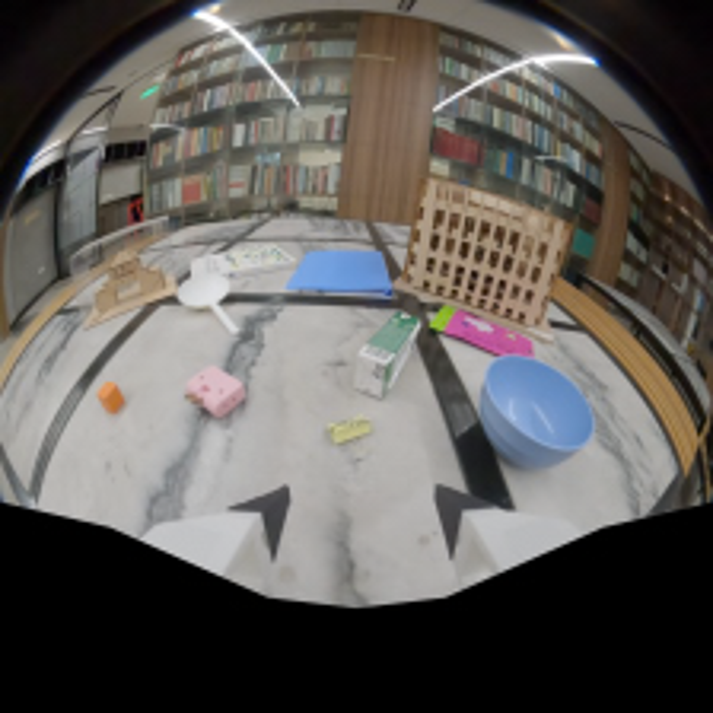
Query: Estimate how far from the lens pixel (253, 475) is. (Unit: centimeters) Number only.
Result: 23
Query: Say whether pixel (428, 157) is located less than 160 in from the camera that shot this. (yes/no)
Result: yes
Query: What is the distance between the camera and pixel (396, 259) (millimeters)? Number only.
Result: 849
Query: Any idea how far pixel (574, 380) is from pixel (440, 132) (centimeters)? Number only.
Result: 226
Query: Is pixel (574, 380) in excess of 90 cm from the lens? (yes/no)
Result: no
